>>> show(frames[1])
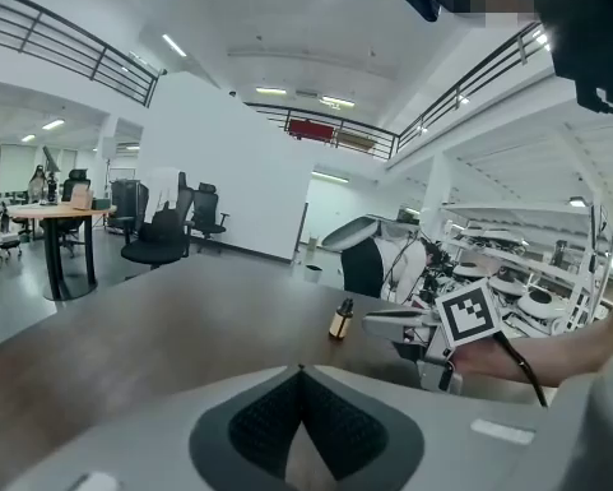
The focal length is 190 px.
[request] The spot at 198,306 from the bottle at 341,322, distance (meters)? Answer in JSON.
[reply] {"answer_m": 0.25}
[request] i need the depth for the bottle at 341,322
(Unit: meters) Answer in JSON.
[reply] {"answer_m": 0.31}
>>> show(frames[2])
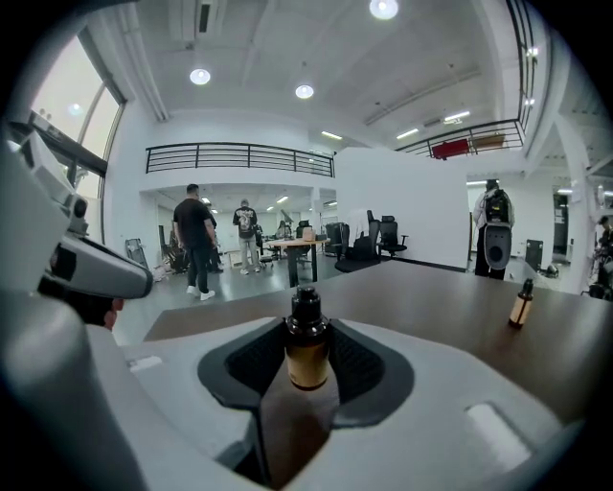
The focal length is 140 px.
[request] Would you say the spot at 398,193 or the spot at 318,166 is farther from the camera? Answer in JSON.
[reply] {"answer": "spot at 318,166"}
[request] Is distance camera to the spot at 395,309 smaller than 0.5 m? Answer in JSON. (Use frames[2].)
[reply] {"answer": true}
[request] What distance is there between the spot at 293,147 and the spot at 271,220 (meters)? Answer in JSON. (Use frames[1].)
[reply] {"answer_m": 1.42}
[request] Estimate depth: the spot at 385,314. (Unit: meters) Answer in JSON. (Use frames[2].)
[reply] {"answer_m": 0.22}
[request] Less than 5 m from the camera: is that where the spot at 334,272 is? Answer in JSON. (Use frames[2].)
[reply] {"answer": true}
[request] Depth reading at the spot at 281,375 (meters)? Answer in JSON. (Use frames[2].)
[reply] {"answer_m": 0.13}
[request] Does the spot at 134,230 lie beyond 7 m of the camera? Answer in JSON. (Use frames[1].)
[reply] {"answer": false}
